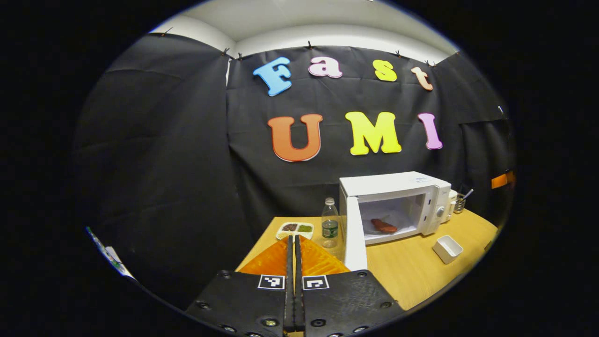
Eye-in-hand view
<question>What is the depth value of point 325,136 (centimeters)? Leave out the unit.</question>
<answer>78.9</answer>
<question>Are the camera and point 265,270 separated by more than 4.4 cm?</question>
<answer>yes</answer>
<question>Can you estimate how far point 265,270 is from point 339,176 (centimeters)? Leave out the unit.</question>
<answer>75.4</answer>
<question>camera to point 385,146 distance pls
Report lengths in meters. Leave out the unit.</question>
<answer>0.764</answer>
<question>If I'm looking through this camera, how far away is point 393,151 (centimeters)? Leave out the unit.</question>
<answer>75.7</answer>
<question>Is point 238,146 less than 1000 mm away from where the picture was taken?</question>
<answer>yes</answer>
